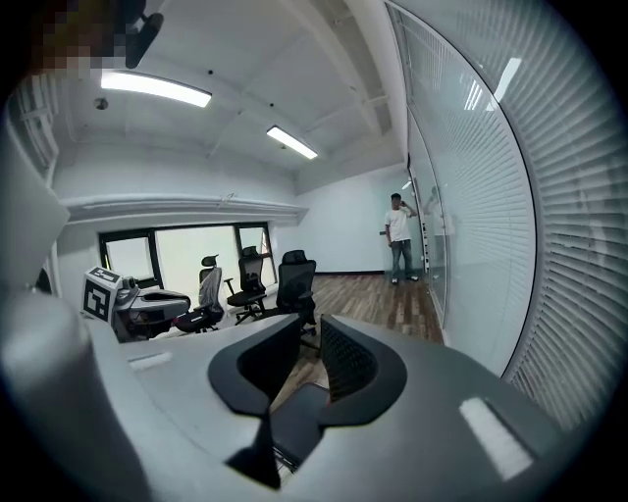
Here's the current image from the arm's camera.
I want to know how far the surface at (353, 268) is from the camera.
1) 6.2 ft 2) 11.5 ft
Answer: 2) 11.5 ft
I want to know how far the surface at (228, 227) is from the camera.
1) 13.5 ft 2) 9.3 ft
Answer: 2) 9.3 ft
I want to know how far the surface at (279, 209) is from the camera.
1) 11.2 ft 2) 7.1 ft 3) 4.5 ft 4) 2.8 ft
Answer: 1) 11.2 ft
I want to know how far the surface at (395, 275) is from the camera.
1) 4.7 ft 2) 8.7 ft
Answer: 2) 8.7 ft
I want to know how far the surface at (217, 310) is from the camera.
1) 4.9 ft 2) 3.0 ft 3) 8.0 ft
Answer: 1) 4.9 ft
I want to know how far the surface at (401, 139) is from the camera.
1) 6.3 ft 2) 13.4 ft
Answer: 1) 6.3 ft
